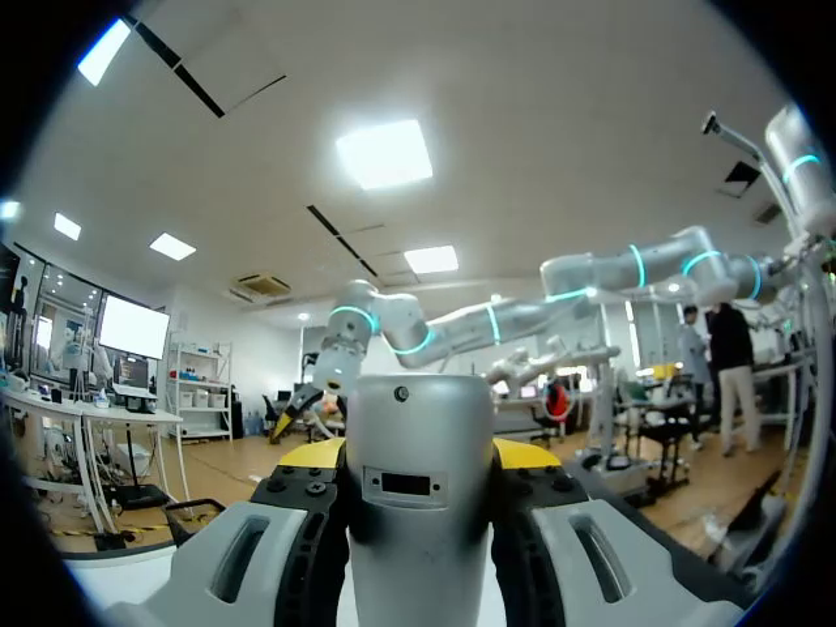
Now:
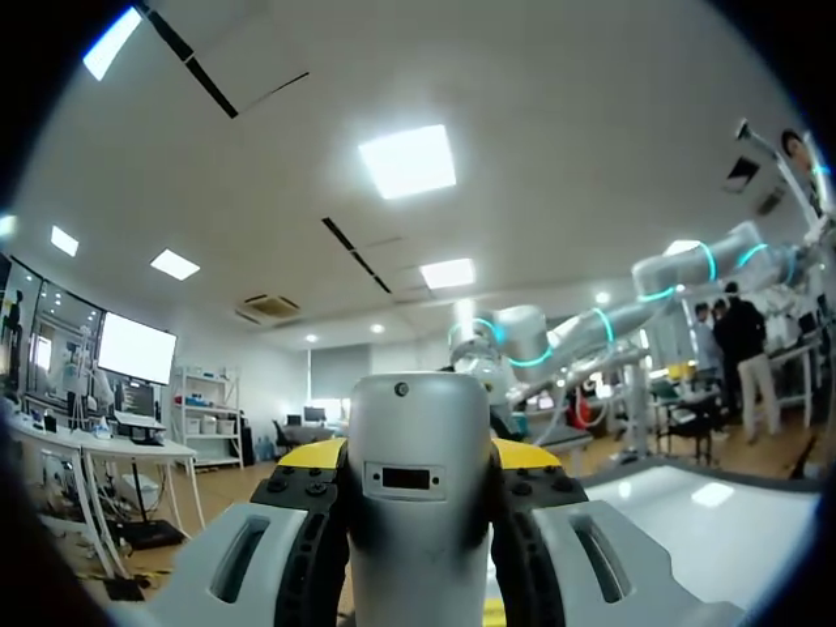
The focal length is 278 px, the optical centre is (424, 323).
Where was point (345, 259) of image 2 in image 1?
[331, 243]
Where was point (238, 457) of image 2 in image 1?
[228, 430]
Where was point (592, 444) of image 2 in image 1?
[567, 438]
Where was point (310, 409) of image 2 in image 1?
[300, 385]
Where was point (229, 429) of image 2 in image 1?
[220, 402]
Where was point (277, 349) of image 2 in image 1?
[269, 326]
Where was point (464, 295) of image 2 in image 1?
[449, 281]
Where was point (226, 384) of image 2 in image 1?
[219, 360]
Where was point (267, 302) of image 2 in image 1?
[259, 282]
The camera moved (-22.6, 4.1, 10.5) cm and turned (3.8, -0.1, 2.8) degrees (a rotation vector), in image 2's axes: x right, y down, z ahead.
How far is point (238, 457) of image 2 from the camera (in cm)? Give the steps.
In image 1: (228, 430)
Lens distortion: too large to triangulate
Depth ≈ 338.7 cm
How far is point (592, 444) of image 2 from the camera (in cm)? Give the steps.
In image 1: (567, 438)
Lens distortion: too large to triangulate
Depth ≈ 356.8 cm
